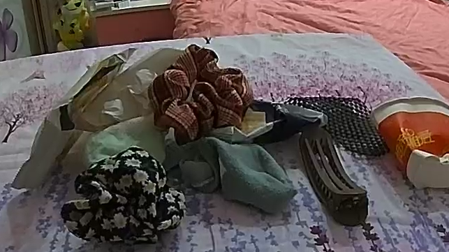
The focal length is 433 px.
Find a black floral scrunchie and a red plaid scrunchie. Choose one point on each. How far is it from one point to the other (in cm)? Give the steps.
Black floral scrunchie: at (123, 197), depth ~ 27.6 cm
Red plaid scrunchie: at (197, 91), depth ~ 33.9 cm
Offset across the image ~ 9.2 cm
Depth offset = 33.9 - 27.6 = 6.3 cm
Total distance = sqrt(offset across the image**2 + depth offset**2) = sqrt(9.2**2 + 6.3**2) = 11.2 cm
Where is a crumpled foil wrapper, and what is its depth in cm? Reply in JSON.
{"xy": [96, 95], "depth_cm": 36.0}
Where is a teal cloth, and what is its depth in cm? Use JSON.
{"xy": [249, 177], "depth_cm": 31.5}
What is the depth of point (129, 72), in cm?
37.2
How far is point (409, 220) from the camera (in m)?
0.309
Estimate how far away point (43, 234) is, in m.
0.294
